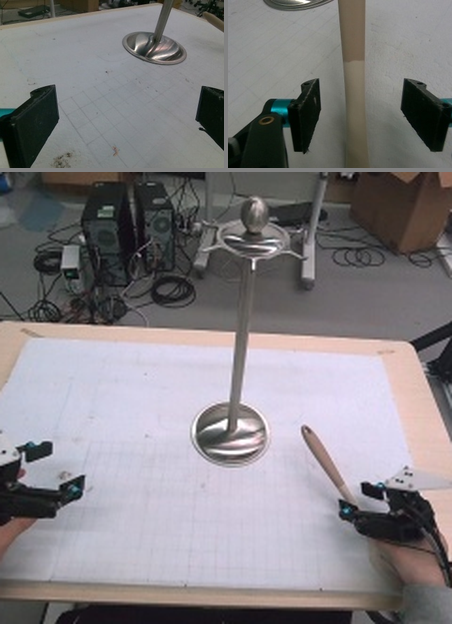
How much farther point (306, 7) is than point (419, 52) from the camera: 6.9 cm.
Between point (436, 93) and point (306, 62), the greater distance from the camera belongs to point (306, 62).
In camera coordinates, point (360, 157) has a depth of 9.8 cm.
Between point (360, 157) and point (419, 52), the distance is 11.0 cm.
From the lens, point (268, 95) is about 13.9 cm away.
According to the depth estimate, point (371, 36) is 16.4 cm from the camera.
